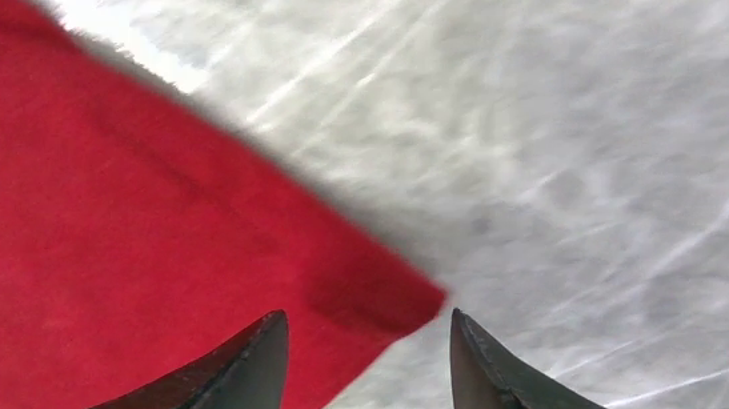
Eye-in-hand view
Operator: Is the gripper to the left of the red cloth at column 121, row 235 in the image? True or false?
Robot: False
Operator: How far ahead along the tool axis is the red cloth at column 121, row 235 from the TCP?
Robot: Roughly 25 mm
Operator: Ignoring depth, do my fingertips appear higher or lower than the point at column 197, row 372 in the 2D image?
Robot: Higher
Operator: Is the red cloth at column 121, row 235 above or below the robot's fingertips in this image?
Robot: Above
